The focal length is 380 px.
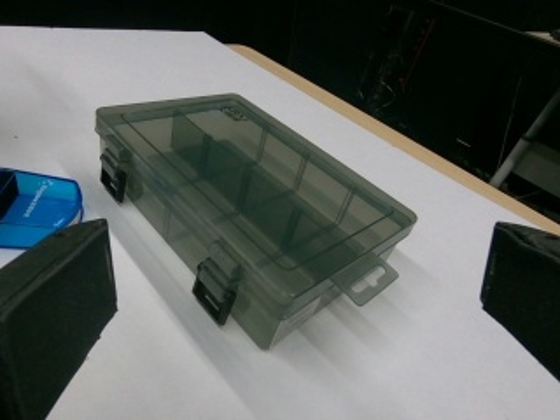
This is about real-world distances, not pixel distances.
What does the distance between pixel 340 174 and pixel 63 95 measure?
278 mm

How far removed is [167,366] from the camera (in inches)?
7.14

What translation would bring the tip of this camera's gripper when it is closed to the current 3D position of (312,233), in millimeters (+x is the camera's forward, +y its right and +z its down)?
(126, 16, 6)

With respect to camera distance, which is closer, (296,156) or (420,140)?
(296,156)

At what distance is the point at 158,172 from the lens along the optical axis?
0.732 ft

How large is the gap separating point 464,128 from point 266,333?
1.903m

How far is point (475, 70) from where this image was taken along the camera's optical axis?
169.4 cm

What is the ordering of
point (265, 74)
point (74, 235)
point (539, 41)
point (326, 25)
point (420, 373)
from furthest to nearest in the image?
point (326, 25) → point (539, 41) → point (265, 74) → point (420, 373) → point (74, 235)

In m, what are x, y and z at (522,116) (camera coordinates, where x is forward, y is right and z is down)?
(1.599, 0.999, -0.387)

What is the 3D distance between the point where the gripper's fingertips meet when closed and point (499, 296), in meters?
0.053

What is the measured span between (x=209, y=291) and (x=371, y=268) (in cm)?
9.4

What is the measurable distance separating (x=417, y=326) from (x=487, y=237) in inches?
5.98

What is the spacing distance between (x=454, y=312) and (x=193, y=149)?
0.746ft

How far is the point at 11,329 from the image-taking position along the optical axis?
5.2 cm

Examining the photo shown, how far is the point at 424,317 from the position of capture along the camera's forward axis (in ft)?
0.825

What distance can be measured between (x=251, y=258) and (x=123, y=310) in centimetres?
7.7

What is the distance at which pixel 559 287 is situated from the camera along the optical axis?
7.2cm

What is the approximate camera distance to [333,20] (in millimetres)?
1909

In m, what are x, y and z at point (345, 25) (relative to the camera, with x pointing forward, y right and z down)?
(1.884, 0.322, -0.912)

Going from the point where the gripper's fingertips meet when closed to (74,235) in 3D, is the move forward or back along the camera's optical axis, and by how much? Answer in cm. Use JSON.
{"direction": "back", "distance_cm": 3.7}

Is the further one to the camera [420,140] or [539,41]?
[420,140]

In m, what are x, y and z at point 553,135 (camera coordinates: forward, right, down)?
(1.470, 1.035, -0.282)

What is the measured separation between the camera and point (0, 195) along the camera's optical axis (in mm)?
215

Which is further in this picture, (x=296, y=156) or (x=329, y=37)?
(x=329, y=37)

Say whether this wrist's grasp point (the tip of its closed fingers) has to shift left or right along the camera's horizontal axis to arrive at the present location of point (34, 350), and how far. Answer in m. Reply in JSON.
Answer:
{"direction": "left", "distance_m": 0.043}

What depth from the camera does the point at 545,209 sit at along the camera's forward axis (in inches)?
69.75

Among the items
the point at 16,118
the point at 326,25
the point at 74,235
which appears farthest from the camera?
the point at 326,25
